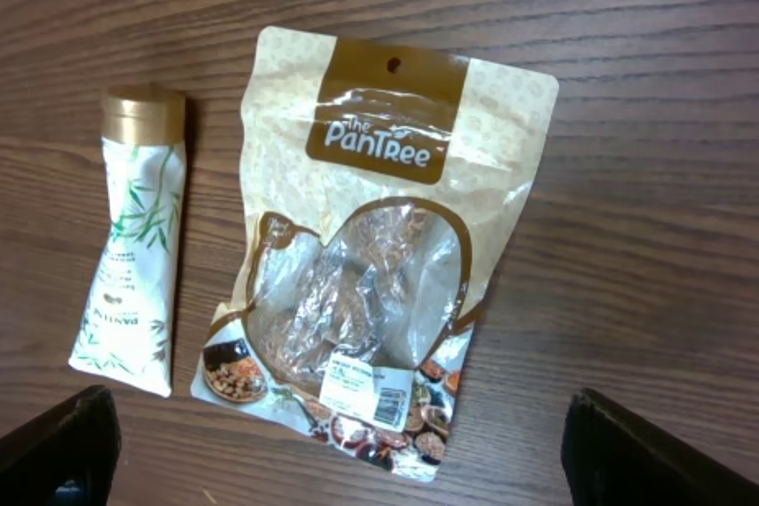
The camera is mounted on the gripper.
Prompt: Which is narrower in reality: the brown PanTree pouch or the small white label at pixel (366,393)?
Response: the small white label

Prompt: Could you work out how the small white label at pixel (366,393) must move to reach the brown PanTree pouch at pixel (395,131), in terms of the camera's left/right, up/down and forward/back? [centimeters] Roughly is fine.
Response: right 1 centimeter, then up 14 centimeters, then back 3 centimeters

